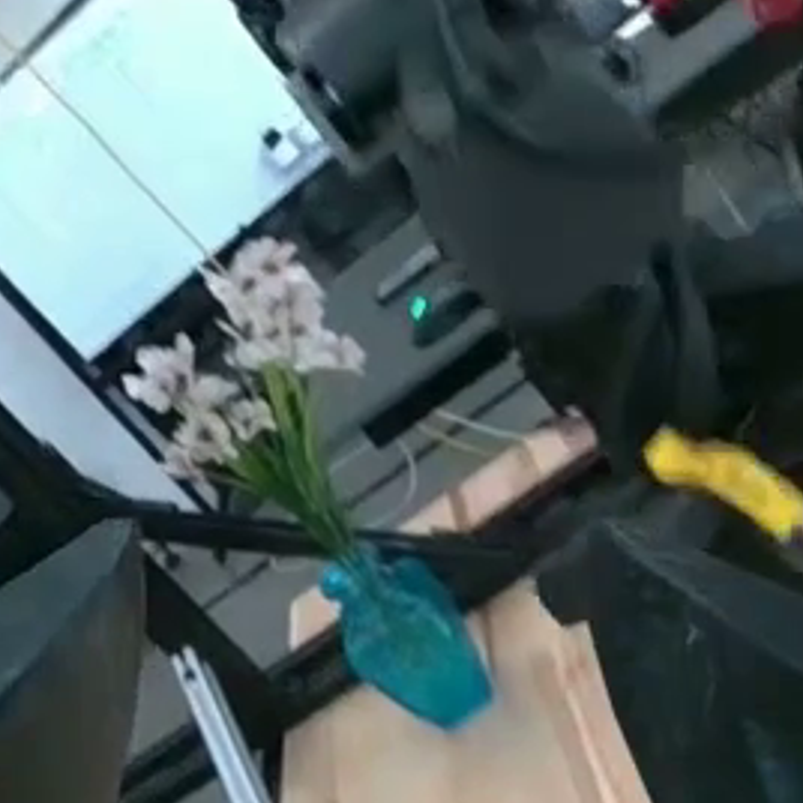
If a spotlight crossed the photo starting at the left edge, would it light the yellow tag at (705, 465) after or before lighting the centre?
after
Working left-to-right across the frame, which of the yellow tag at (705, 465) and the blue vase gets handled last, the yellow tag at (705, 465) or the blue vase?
the yellow tag
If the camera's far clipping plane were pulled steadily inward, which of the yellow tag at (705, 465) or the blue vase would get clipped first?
the blue vase
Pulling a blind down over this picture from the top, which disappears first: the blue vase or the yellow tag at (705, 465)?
the yellow tag
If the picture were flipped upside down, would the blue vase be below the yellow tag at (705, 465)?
no
